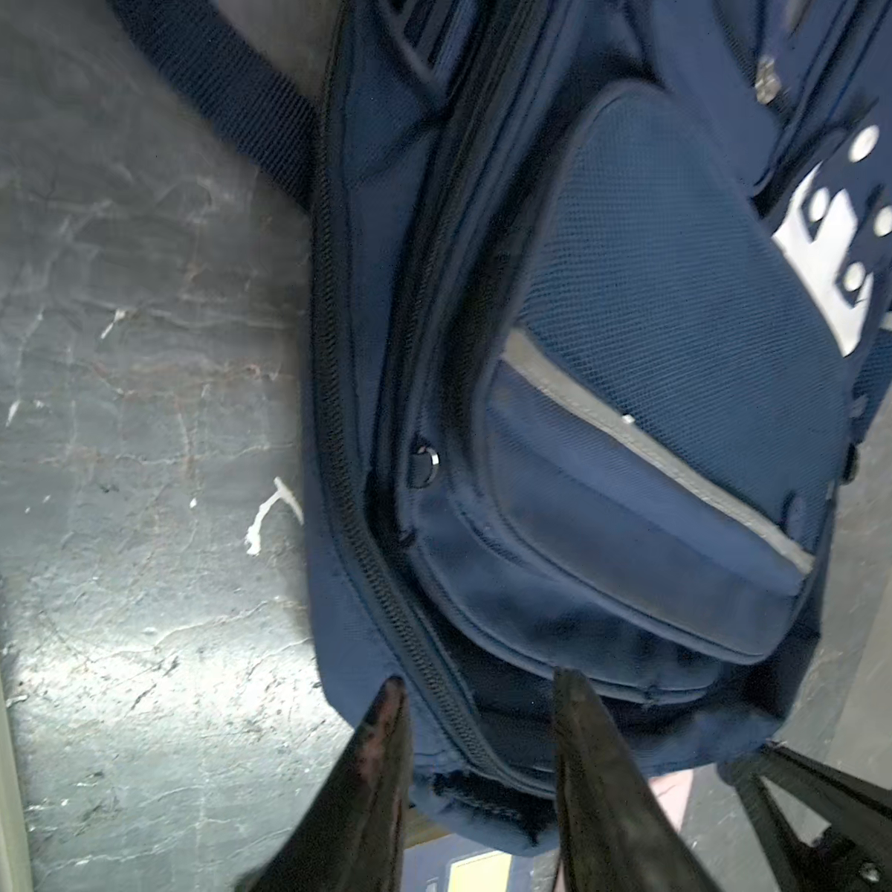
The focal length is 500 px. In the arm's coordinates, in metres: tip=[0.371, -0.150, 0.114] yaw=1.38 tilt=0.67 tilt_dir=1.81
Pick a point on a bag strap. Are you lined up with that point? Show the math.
Bag strap: pixel (256, 109)
Spot straight below the gripper: (307, 529)
Error right in the image ≈ -0.008 m
Error up in the image ≈ 0.124 m
Image right, in the arm's axes = (cos(yaw), sin(yaw)) = (cos(1.38), sin(1.38)) = (0.190, 0.982)
Image up, in the arm's axes = (-sin(yaw), cos(yaw)) = (-0.982, 0.190)
Move = error right * image right + error up * image up = -0.008 * (0.190, 0.982) + 0.124 * (-0.982, 0.190) = (-0.123, 0.016) m
New position = tip + move = (0.371, -0.150) + (-0.123, 0.016) = (0.248, -0.134) m
Distance to move = sqrt((-0.123)^2 + 0.016^2) = 0.124 m
Lined up (within 0.02 m)? 0.124 >= 0.02, so no
